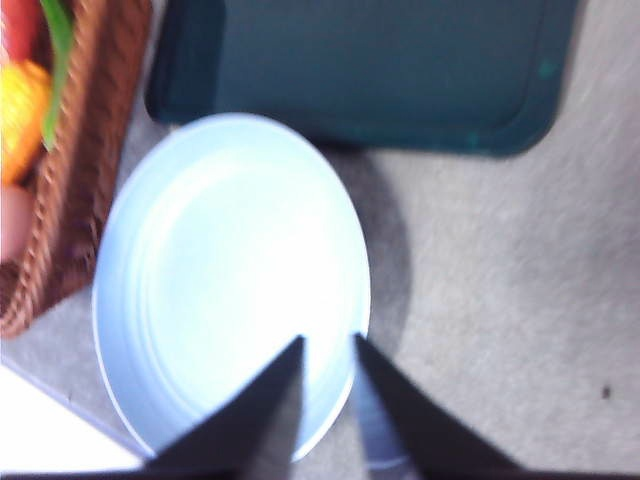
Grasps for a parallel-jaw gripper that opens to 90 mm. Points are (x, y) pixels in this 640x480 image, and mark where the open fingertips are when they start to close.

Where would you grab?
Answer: [[170, 131], [198, 215]]

